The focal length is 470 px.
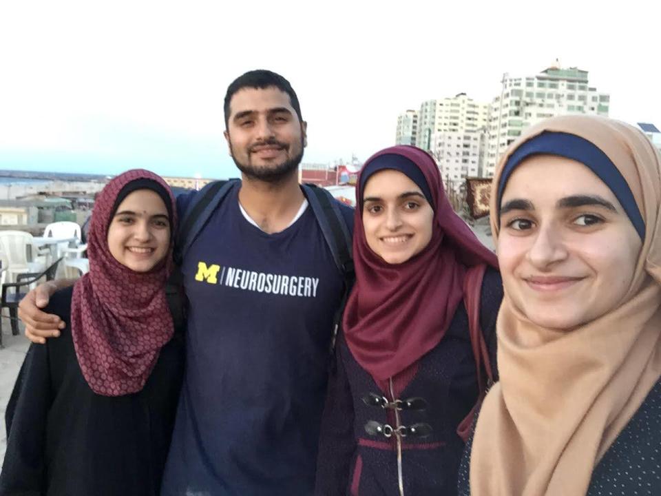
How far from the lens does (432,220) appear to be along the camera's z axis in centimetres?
167

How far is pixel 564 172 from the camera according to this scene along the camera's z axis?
3.49 ft

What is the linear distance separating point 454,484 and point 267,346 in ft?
2.63

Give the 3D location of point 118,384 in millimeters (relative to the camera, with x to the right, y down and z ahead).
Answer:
(-776, 501, 1737)

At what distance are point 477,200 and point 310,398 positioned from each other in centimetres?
1094

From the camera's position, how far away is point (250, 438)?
1804mm

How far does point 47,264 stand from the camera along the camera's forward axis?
23.6ft

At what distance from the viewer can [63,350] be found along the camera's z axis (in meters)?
1.78

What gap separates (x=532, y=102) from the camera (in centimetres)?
5903

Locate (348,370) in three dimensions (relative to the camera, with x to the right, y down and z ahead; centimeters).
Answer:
(6, 43, 165)

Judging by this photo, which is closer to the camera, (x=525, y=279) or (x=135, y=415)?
(x=525, y=279)

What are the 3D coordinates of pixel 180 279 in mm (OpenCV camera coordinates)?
(-650, 136, 2057)

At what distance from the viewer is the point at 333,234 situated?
6.44 ft

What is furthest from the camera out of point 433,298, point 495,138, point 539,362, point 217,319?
point 495,138

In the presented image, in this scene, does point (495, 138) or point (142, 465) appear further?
point (495, 138)

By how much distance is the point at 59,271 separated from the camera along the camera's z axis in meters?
7.48

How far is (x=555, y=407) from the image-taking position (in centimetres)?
105

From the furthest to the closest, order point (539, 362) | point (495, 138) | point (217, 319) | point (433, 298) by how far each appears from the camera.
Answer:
point (495, 138) > point (217, 319) > point (433, 298) > point (539, 362)

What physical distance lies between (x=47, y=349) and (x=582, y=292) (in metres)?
1.78

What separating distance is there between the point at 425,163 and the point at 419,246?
31cm

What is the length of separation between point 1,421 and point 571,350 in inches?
161

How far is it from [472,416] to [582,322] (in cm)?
55

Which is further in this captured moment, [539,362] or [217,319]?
[217,319]
